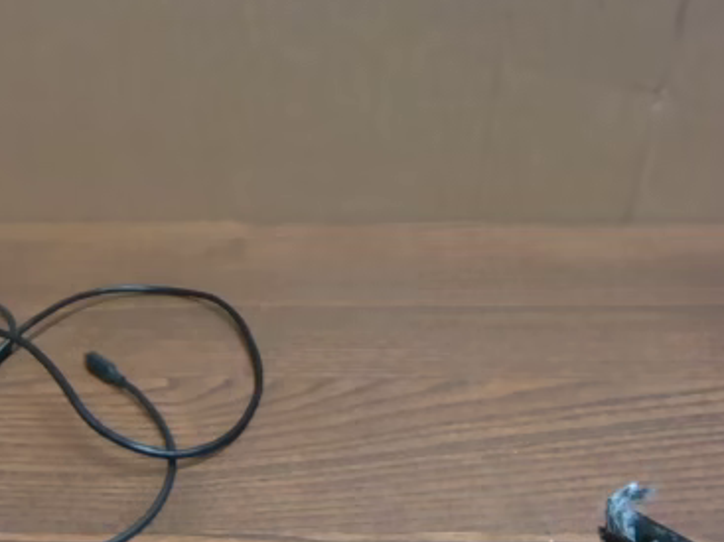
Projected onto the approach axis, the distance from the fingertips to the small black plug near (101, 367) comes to 27.2 cm.
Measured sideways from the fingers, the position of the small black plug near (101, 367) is 12.0 cm to the left.
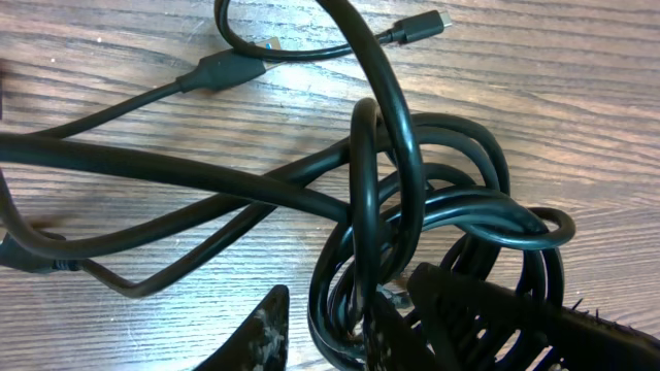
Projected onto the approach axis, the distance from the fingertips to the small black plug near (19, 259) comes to 4.5 cm.
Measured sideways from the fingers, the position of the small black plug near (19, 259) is 13.5 cm to the left.
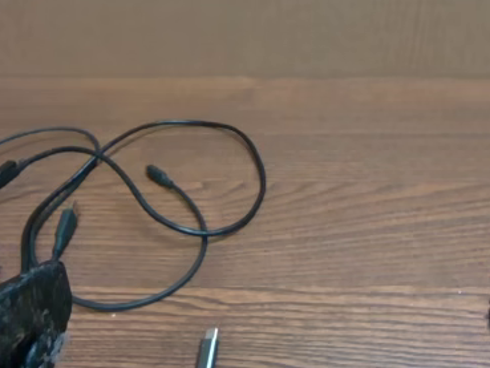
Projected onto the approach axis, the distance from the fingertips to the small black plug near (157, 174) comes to 27.3 cm.
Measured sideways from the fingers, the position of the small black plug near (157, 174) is 12.0 cm to the left.
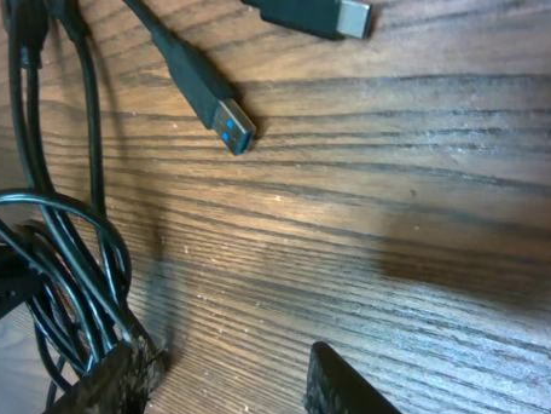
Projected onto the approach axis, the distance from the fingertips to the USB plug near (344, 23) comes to 3.5 cm.
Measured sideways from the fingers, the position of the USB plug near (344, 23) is 2.7 cm to the right.
